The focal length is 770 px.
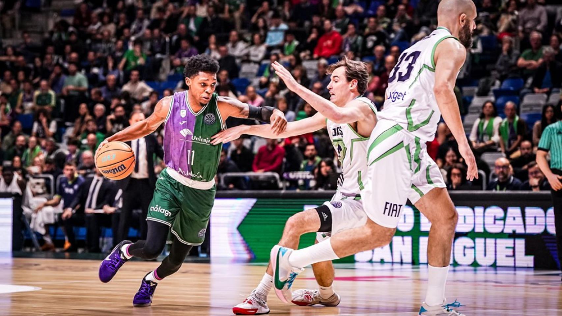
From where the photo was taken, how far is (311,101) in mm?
4832

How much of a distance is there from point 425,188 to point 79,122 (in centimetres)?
1281

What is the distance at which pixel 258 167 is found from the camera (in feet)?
41.8

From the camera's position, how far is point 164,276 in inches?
233

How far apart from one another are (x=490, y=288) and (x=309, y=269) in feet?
9.79

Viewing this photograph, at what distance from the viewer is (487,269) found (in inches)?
381

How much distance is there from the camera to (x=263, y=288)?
5.17 m

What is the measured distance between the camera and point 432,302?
4828 millimetres

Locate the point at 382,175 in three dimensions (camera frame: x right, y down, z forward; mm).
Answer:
(615, 105, 4668)

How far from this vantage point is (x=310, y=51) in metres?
16.1

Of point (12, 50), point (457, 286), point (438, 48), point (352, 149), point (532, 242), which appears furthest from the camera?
point (12, 50)

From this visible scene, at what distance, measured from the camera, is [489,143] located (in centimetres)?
1162

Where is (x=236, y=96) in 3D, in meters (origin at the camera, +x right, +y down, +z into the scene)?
(-0.86, -1.17, 14.74)

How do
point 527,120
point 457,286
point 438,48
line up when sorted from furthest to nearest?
1. point 527,120
2. point 457,286
3. point 438,48

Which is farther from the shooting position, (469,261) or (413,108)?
(469,261)

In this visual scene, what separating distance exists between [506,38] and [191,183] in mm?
9235

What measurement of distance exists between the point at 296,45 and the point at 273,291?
9833 mm

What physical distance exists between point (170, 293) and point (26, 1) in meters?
17.8

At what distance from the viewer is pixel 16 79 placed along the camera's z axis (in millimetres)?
19203

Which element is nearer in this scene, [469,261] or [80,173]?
[469,261]

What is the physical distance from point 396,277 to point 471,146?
376 cm

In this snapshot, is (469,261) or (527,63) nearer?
(469,261)

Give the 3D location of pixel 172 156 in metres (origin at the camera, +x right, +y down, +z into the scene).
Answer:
(-0.84, -0.01, 5.98)
